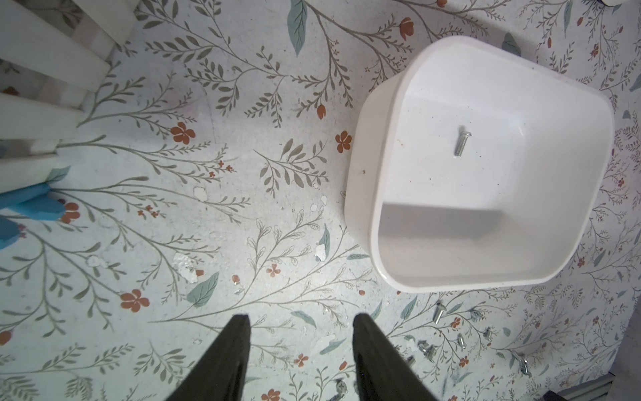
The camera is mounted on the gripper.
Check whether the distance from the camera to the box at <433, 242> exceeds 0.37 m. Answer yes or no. no
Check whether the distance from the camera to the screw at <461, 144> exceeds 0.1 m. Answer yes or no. yes
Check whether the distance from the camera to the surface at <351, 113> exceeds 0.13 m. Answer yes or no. yes
